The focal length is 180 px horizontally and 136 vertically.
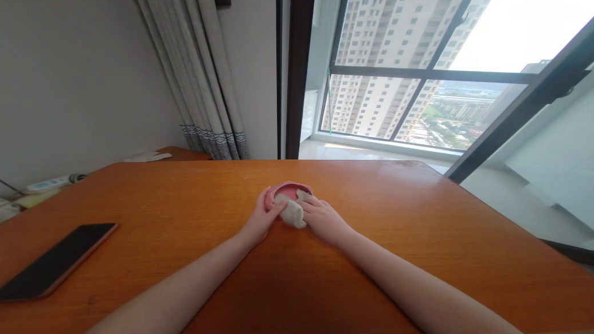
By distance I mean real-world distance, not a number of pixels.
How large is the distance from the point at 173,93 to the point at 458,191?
1.345 m

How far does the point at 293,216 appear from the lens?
31.2 centimetres

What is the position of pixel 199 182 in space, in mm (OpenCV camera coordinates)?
(-314, 66, 564)

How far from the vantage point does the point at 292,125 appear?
109.1 centimetres

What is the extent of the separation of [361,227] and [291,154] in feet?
2.878

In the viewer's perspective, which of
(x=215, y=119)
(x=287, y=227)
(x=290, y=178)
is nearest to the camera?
(x=287, y=227)

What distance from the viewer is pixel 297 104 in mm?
996

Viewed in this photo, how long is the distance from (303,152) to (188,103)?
2152mm

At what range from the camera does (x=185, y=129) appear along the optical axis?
1115mm

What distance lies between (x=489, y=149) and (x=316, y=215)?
1044 mm

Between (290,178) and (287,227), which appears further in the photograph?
(290,178)

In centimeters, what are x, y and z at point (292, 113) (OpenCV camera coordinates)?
(-2.5, -41.0, 104.6)

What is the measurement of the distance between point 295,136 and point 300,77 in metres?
0.416

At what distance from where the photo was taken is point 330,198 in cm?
50.6

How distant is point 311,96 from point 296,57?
152.1 centimetres

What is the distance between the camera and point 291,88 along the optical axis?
0.939 metres

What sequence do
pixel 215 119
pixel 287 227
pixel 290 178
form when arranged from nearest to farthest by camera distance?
pixel 287 227 → pixel 290 178 → pixel 215 119

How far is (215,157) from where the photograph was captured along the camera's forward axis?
1118 mm

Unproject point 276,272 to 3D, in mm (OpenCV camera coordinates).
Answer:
(-36, 237, 296)

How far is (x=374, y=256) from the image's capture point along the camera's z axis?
0.889ft

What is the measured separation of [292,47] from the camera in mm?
811
